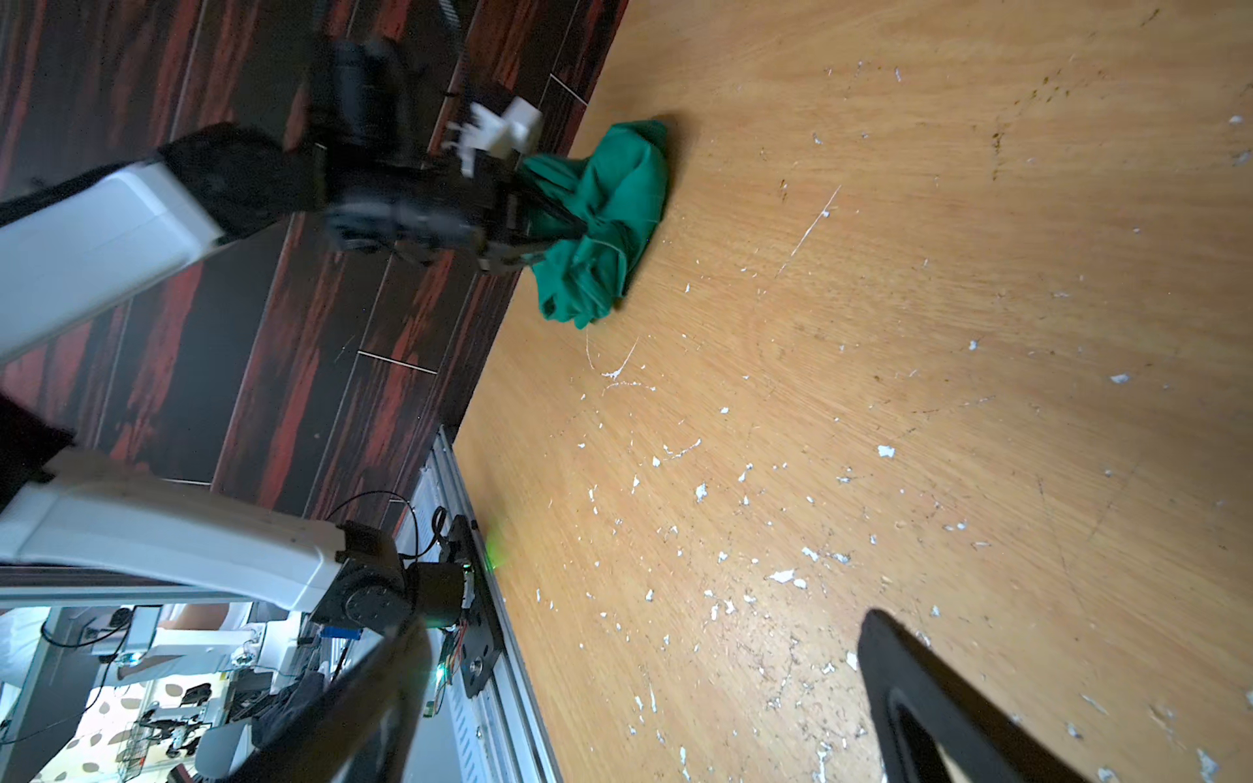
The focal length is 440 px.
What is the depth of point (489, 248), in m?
0.37
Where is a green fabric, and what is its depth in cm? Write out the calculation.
Pixel: (611, 210)
Opposite edges: (596, 147), (605, 316)
Size in pixels = sqrt((605 - 596)^2 + (316 - 147)^2) = 169 px
Actual size ≈ 15.7 cm
Depth = focal length * actual size / size in pixels = 440 * 15.7 / 169 = 40.9 cm
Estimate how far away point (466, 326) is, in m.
0.69
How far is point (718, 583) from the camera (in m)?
0.26
